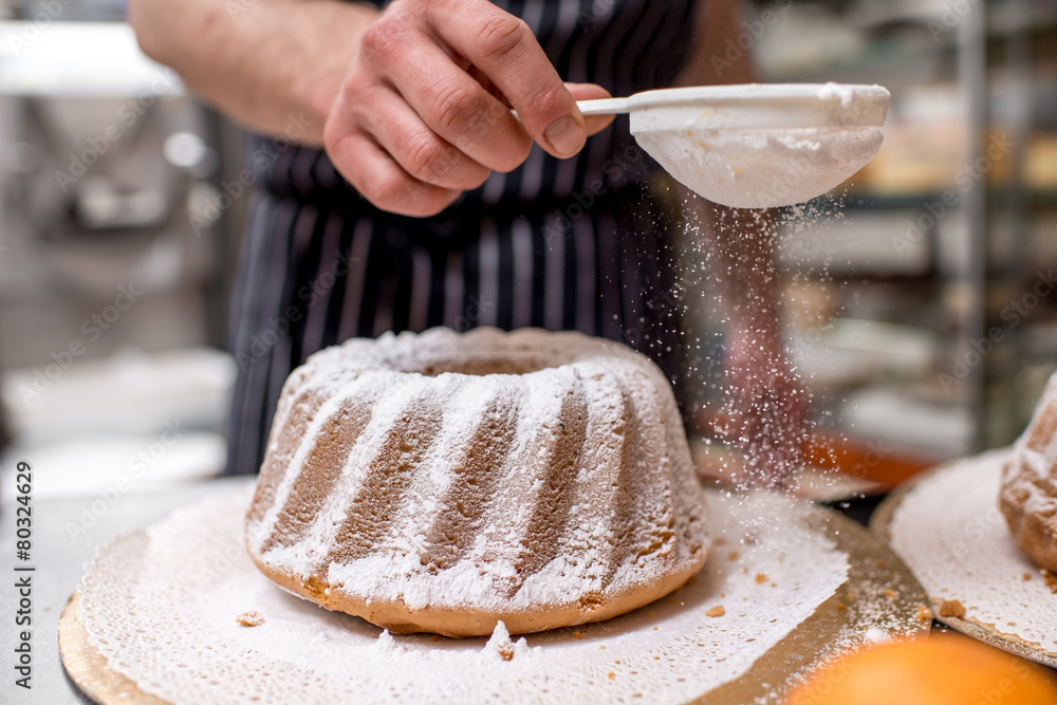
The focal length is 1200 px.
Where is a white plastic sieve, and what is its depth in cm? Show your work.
Location: (757, 136)
Edges: (581, 111), (882, 138)
Size in the image = √((882 - 581)² + (138 - 111)²) = 302 px
True size ≈ 13.1 cm
Distance from the camera = focal length × true size / size in the image = 1200 × 13.1 / 302 = 52.1 cm
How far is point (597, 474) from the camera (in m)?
0.580
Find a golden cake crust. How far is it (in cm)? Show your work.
Location: (478, 484)
Edges: (259, 481), (700, 487)
Size in the image = √((700 - 259)² + (487 - 481)²) = 441 px
True size ≈ 21.2 cm
Distance from the camera = focal length × true size / size in the image = 1200 × 21.2 / 441 = 57.7 cm
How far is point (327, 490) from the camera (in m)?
0.596
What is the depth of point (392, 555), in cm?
56.2
